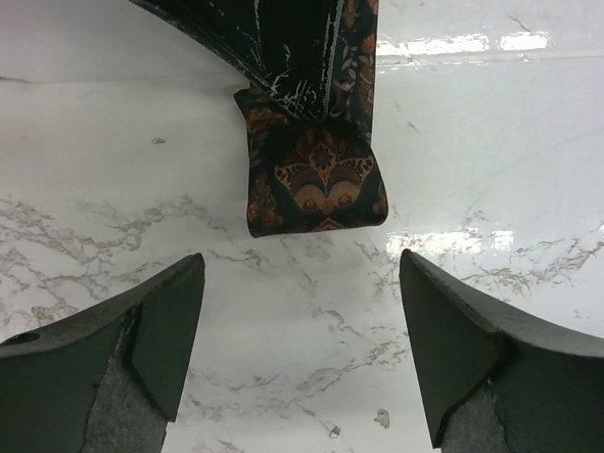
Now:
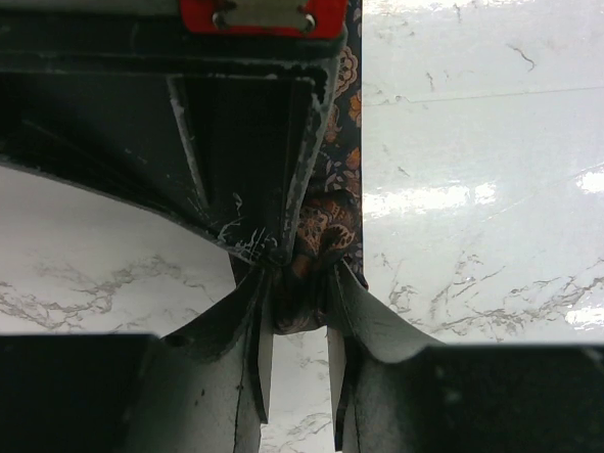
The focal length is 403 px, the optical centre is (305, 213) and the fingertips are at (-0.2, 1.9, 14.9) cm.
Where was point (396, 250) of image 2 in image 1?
[406, 202]
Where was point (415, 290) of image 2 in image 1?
[423, 244]
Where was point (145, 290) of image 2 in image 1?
[172, 230]
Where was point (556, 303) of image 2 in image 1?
[561, 265]
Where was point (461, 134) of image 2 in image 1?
[466, 94]
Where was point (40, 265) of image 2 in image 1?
[81, 200]
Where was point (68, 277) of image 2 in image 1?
[105, 213]
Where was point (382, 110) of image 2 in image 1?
[395, 70]
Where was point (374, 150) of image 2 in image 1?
[387, 105]
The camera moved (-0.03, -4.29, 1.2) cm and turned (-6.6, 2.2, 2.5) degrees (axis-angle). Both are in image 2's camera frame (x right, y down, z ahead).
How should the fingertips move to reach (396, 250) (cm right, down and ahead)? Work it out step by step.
In image 1: (406, 202)
Lens distortion: small
Corrected for the turn = (406, 202) rotated by (6.6, -2.2, -2.5) degrees = (389, 151)
Disparity in y = 151 - 250 = -99 px
Pixels from centre = 151 - 213 = -62 px
Depth = (focal length × move down - pixels from centre × move ahead) / disparity = (403 × (-4.29) - (-62) × 1.2) / (-99) = (-1728.87 - (-74.4)) / (-99) = -1654.47 / (-99) = 16.7 cm
Right of the camera = (x - centre x) × depth / focal length = (396 - 305) × 16.7 / 403 = 3.8 cm
Down from the camera = (y - centre y) × depth / focal length = (250 - 213) × 16.7 / 403 = 1.5 cm
From the fingertips = (right, down, depth) - fingertips = (3.8, 1.5, 16.7) - (-0.2, 1.9, 14.9) = (4.0, -0.4, 1.8) cm
Is that point where the fingertips would close? maybe
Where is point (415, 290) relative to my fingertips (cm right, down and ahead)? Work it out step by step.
In image 1: (423, 244)
Lens distortion: small
Corrected for the turn = (423, 244) rotated by (6.6, -2.2, -2.5) degrees = (406, 193)
Disparity in y = 193 - 290 = -97 px
Pixels from centre = 193 - 213 = -20 px
Depth = (focal length × move down - pixels from centre × move ahead) / disparity = (403 × (-4.29) - (-20) × 1.2) / (-97) = (-1728.87 - (-24)) / (-97) = -1704.87 / (-97) = 17.6 cm
Right of the camera = (x - centre x) × depth / focal length = (415 - 305) × 17.6 / 403 = 4.8 cm
Down from the camera = (y - centre y) × depth / focal length = (290 - 213) × 17.6 / 403 = 3.4 cm
From the fingertips = (right, down, depth) - fingertips = (4.8, 3.4, 17.6) - (-0.2, 1.9, 14.9) = (5.0, 1.5, 2.7) cm
Is that point where the fingertips would close? no
